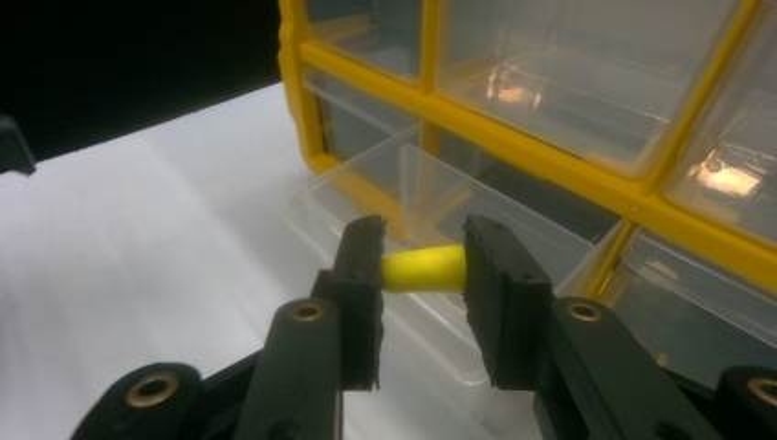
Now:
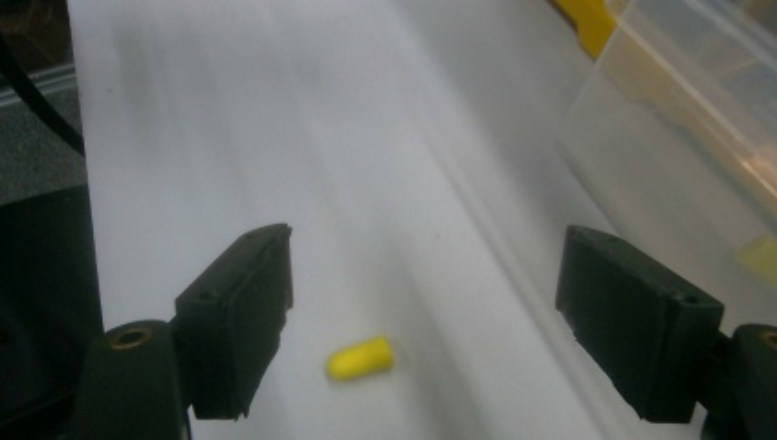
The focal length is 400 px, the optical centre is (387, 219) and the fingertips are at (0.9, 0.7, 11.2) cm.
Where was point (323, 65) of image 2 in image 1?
[160, 279]
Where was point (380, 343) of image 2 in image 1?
out of view
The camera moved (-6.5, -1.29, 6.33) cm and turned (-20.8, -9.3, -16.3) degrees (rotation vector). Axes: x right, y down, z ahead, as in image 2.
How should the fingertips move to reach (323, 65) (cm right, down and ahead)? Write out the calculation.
In image 1: (160, 279)
Lens distortion: small
Corrected for the turn = (160, 279) rotated by (20.8, 9.3, 16.3) degrees = (245, 79)
Shift in x = 245 - 323 = -78 px
Pixels from centre = 245 - 387 = -142 px
Depth = (focal length · move right - pixels from centre · move ahead) / shift = (400 · (-6.5) - (-142) · 6.33) / (-78) = (-2600 - (-898.86)) / (-78) = -1701.14 / (-78) = 21.8 cm
Right of the camera = (x - centre x) · depth / focal length = (323 - 387) · 21.8 / 400 = -3.5 cm
Down from the camera = (y - centre y) · depth / focal length = (65 - 219) · 21.8 / 400 = -8.4 cm
Offset = (right, down, depth) - fingertips = (-3.5, -8.4, 21.8) - (0.9, 0.7, 11.2) = (-4.4, -9.1, 10.6) cm
Between the fingers? no
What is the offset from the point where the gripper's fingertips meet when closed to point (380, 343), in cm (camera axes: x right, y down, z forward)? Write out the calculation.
In image 1: out of view, so can't triangulate
Depth ≈ 14.9 cm
Right of the camera = (x - centre x) · depth / focal length = (380 - 387) · 14.9 / 400 = -0.3 cm
Down from the camera = (y - centre y) · depth / focal length = (343 - 219) · 14.9 / 400 = 4.6 cm
Offset = (right, down, depth) - fingertips = (-0.3, 4.6, 14.9) - (0.9, 0.7, 11.2) = (-1.2, 3.9, 3.7) cm
Between the fingers? no
